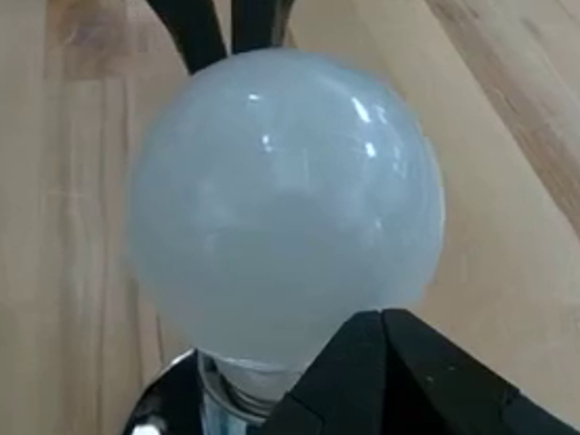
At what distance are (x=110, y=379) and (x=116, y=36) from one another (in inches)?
8.54

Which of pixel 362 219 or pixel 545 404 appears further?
pixel 545 404

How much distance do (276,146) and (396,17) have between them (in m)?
0.321

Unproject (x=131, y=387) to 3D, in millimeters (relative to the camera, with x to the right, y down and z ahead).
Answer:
(-55, 60, 243)

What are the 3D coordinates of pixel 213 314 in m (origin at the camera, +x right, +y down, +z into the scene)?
(-0.014, 0.018, 0.127)

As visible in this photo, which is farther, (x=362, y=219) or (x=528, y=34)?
(x=528, y=34)

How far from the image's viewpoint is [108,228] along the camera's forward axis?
0.294 m

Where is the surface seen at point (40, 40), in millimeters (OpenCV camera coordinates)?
(-136, -97, 385)

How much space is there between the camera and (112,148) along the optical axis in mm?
328

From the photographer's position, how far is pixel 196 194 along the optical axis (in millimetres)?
122

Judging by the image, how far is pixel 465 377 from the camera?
0.079m

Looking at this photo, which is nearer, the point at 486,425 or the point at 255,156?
the point at 486,425

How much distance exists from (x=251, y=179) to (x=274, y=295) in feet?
0.069

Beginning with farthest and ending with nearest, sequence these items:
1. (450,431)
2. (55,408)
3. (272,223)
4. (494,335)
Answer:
1. (494,335)
2. (55,408)
3. (272,223)
4. (450,431)

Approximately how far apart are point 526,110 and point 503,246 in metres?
0.102

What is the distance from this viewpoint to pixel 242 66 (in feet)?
0.430

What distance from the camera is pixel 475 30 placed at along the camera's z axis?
409 mm

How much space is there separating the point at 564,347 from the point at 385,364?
198mm

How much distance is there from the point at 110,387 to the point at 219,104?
0.150 metres

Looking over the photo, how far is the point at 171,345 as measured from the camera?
0.255m

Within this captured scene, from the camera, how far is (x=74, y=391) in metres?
0.242

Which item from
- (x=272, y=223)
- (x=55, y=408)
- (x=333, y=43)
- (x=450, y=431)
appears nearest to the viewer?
(x=450, y=431)

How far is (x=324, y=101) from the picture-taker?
0.126 metres
